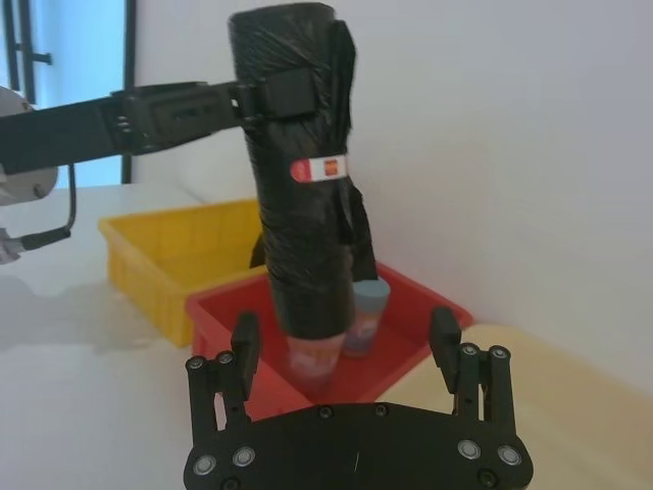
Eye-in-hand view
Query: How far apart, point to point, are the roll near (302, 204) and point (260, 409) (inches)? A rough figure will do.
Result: Approximately 7 in
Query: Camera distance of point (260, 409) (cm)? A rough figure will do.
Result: Approximately 30 cm
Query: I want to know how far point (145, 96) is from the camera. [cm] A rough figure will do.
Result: Approximately 15 cm
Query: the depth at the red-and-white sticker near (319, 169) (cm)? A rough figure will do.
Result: Approximately 18 cm
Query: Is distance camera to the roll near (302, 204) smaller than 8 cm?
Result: No
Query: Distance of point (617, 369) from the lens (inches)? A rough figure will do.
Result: Approximately 14 in
